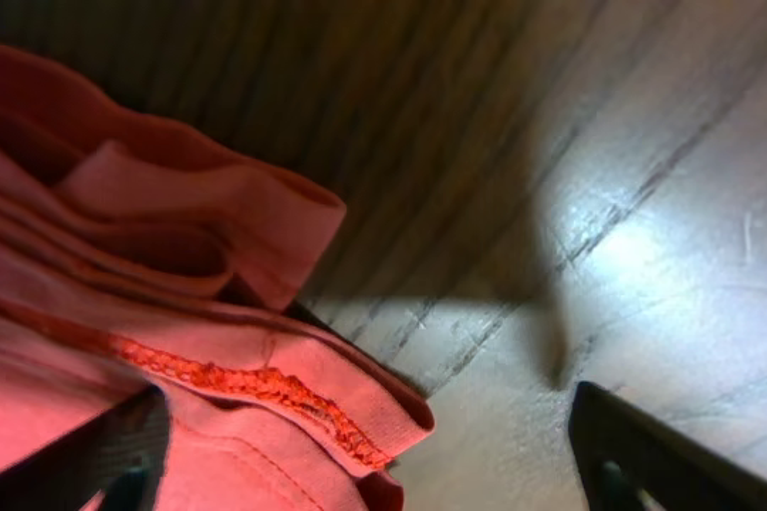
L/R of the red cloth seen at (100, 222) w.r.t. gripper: left
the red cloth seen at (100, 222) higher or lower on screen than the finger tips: higher
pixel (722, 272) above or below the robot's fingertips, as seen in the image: above
